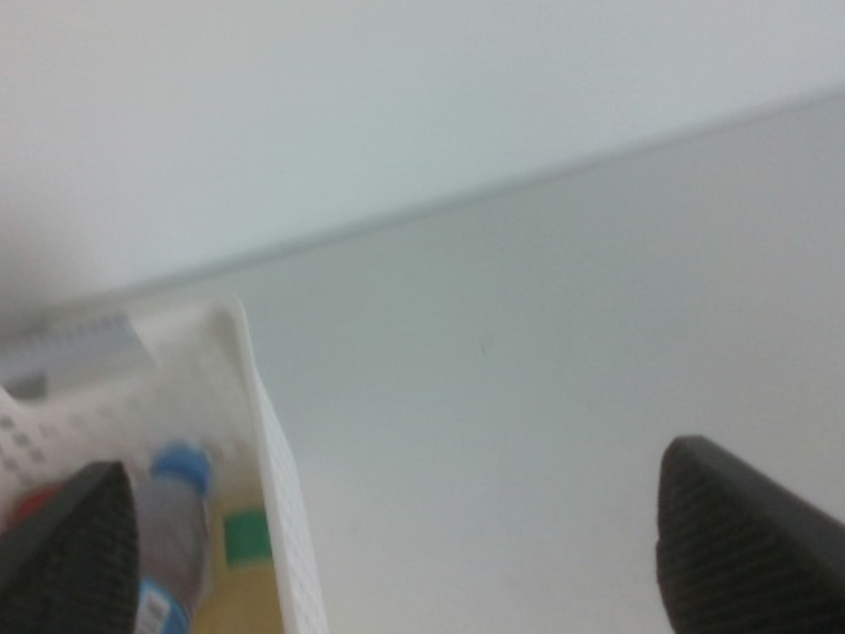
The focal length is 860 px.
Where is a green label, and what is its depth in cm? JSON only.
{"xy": [246, 539], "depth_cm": 46.0}
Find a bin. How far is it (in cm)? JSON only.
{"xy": [269, 448], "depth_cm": 34.2}
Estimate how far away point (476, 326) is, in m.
0.530
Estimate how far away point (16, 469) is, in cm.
44.7
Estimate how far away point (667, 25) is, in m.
0.507
